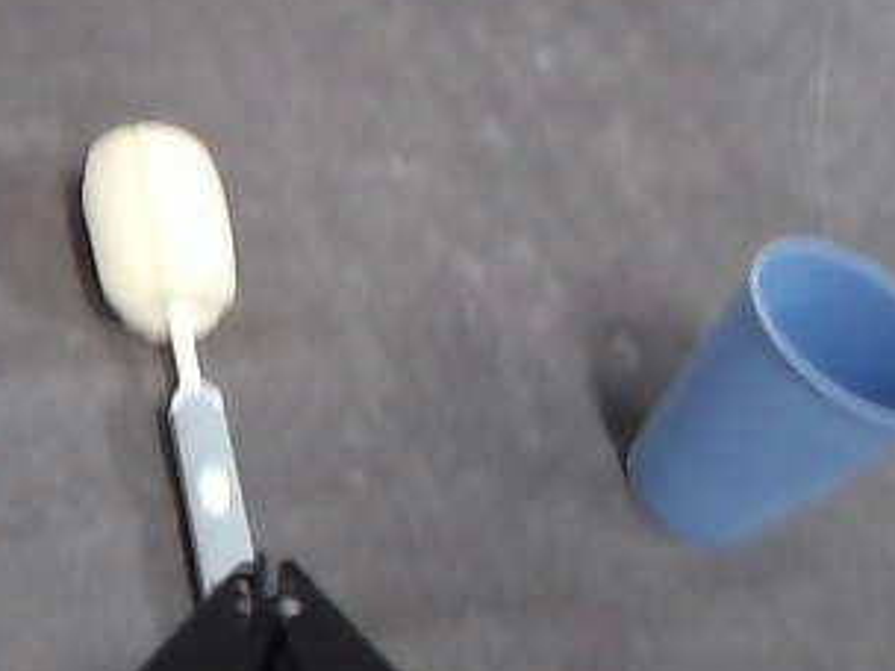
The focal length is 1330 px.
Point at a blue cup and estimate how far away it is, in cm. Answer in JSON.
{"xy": [790, 387], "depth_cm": 45.3}
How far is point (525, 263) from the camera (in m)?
0.615
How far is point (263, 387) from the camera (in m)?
0.510
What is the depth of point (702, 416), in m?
0.491
